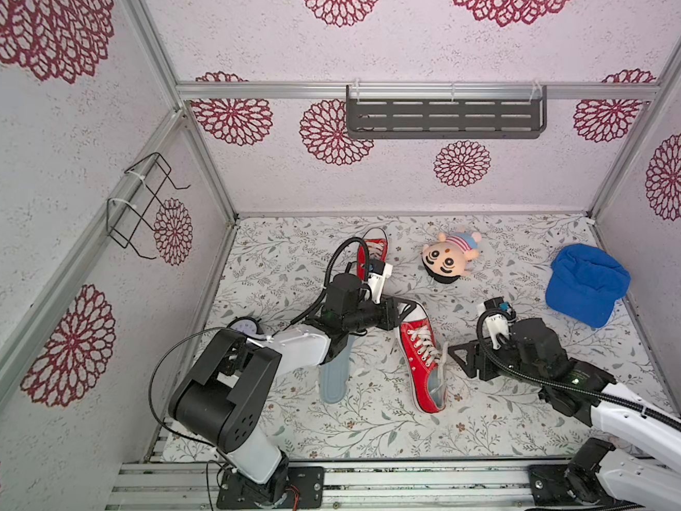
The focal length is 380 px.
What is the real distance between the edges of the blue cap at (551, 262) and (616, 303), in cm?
19.2
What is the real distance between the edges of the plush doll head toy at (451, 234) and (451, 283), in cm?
14.8
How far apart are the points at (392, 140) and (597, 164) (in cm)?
61.6
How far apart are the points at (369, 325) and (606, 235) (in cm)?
88.3
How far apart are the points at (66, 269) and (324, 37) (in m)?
0.68
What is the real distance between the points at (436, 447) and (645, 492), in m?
0.38
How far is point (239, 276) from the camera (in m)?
1.09
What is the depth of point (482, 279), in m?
1.08
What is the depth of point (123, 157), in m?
0.79
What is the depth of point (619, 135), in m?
1.08
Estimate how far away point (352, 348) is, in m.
0.95
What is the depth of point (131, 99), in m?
0.81
